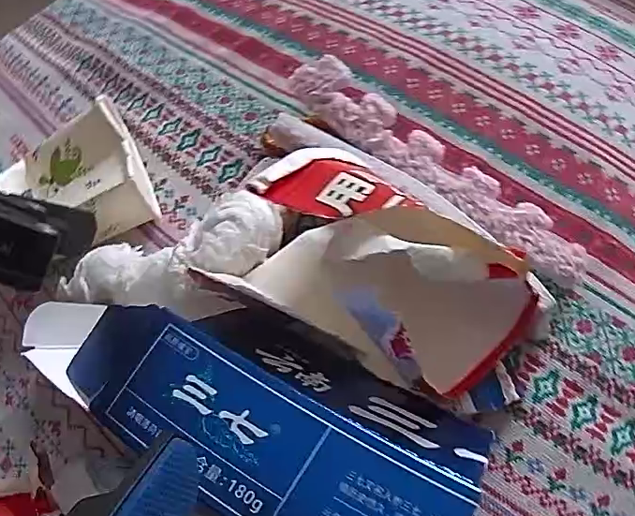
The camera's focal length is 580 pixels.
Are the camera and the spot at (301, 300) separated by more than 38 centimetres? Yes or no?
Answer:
no
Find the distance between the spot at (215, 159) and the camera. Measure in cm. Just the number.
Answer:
27.4
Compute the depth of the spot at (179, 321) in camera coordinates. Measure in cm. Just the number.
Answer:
15.9
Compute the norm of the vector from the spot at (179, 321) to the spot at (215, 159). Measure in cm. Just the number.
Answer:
13.2
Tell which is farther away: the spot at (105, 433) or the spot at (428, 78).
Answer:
spot at (428, 78)
